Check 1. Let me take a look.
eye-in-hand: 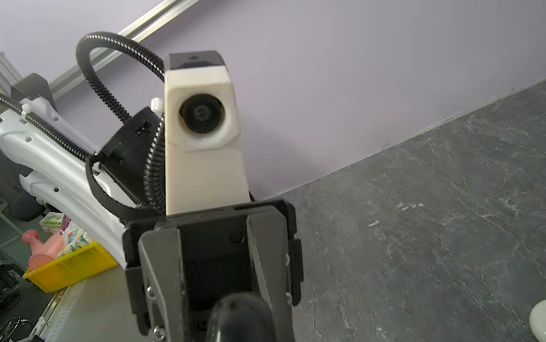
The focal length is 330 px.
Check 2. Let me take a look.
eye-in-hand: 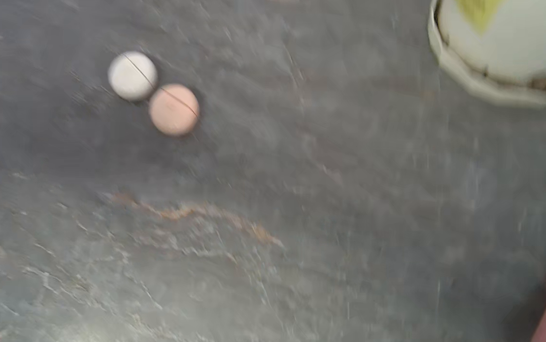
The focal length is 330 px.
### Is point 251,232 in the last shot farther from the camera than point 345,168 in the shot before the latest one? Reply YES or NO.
NO

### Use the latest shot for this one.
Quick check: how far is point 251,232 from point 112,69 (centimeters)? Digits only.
22.4

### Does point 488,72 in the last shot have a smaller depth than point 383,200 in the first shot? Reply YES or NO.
YES

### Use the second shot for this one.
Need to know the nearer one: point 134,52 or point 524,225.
point 524,225

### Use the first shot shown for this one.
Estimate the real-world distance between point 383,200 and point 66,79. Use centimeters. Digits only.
60.9

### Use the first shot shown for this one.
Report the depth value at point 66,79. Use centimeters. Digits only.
59.2

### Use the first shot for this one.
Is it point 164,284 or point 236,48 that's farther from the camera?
point 236,48

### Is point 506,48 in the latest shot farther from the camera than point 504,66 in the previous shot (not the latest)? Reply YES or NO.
NO

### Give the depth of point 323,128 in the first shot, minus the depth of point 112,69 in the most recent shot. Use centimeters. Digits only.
32.2

